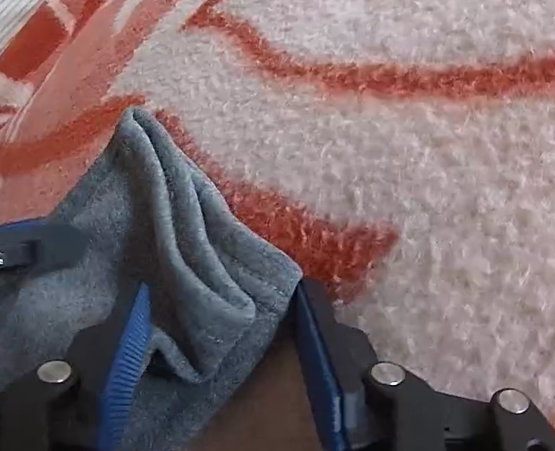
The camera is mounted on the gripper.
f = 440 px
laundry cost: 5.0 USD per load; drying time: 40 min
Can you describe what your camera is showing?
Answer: A piece of grey cloth lies between my gripper's black and blue fingers, on top of a fuzzy orange-and-white blanket.
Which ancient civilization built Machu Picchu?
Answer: Machu Picchu was built by the Inca.
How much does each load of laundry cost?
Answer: 5.0 USD per load
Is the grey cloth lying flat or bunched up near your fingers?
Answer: It is bunched up into folds.
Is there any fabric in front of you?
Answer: Yes, there is fabric in view.
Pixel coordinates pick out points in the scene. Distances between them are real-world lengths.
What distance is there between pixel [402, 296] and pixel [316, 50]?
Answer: 11.5 centimeters.
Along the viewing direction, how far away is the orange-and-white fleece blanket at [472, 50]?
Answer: 12.7 centimeters.
